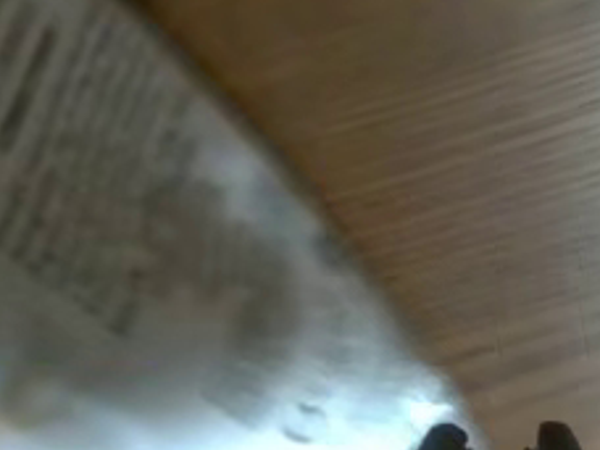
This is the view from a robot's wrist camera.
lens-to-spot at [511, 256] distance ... 151 millimetres
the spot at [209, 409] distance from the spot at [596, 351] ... 78 millimetres
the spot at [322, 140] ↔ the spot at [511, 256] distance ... 42 millimetres
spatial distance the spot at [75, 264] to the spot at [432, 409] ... 73 millimetres
